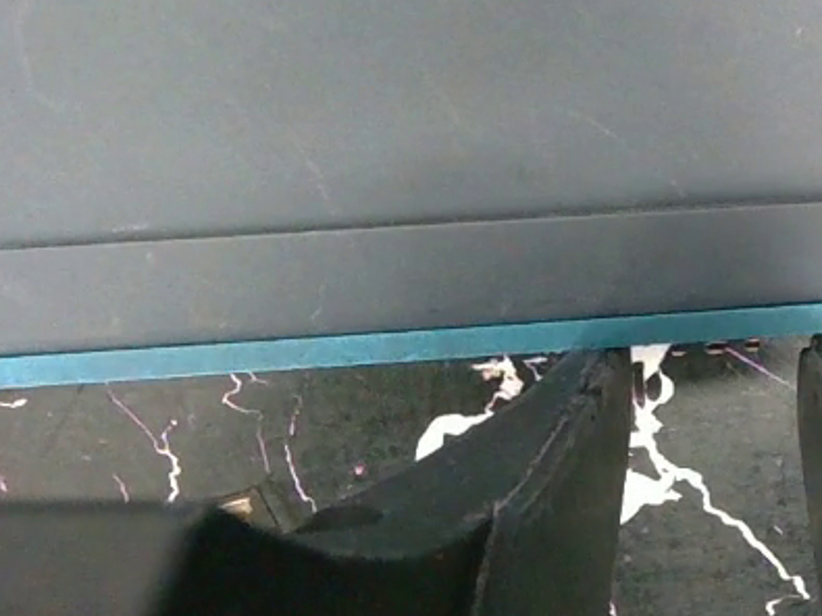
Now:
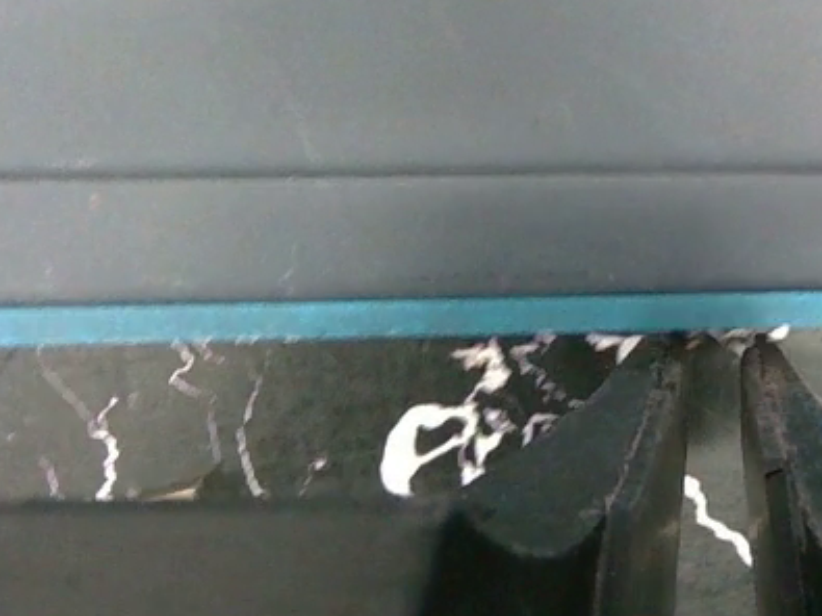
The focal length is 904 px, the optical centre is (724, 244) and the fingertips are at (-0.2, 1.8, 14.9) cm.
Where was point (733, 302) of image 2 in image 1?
[706, 318]
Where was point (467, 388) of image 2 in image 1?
[486, 397]
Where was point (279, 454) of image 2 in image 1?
[322, 463]
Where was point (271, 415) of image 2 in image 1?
[312, 429]
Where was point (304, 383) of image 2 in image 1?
[340, 400]
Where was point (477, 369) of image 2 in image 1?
[495, 380]
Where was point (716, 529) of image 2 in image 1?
[721, 516]
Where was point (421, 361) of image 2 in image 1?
[443, 376]
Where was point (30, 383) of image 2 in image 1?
[100, 410]
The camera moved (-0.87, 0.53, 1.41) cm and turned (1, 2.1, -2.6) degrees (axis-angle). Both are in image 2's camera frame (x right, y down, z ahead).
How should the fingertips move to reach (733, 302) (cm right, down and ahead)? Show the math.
In image 1: (706, 318)
Lens distortion: small
Corrected for the turn = (706, 318) rotated by (-1, -2.1, 2.6) degrees = (669, 332)
Shift in x = 669 - 733 = -64 px
Pixels from centre = 669 - 724 = -55 px
Depth = (focal length * move right - pixels from centre * move ahead) / shift = (904 * (-0.87) - (-55) * 1.41) / (-64) = (-786.48 - (-77.55)) / (-64) = -708.93 / (-64) = 11.1 cm
Right of the camera = (x - centre x) * depth / focal length = (733 - 724) * 11.1 / 904 = 0.1 cm
Down from the camera = (y - centre y) * depth / focal length = (302 - 244) * 11.1 / 904 = 0.7 cm
Offset = (right, down, depth) - fingertips = (0.1, 0.7, 11.1) - (-0.2, 1.8, 14.9) = (0.3, -1.1, -3.8) cm
Would the fingertips close on that exact spot? no
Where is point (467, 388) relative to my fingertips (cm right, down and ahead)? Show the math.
In image 1: (486, 397)
Lens distortion: small
Corrected for the turn = (486, 397) rotated by (-1, -2.1, 2.6) degrees = (442, 403)
Shift in x = 442 - 467 = -25 px
Pixels from centre = 442 - 724 = -282 px
Depth = (focal length * move right - pixels from centre * move ahead) / shift = (904 * (-0.87) - (-282) * 1.41) / (-25) = (-786.48 - (-397.62)) / (-25) = -388.86 / (-25) = 15.6 cm
Right of the camera = (x - centre x) * depth / focal length = (467 - 724) * 15.6 / 904 = -4.4 cm
Down from the camera = (y - centre y) * depth / focal length = (388 - 244) * 15.6 / 904 = 2.5 cm
Offset = (right, down, depth) - fingertips = (-4.4, 2.5, 15.6) - (-0.2, 1.8, 14.9) = (-4.2, 0.7, 0.7) cm
Would the fingertips close on that exact spot? maybe
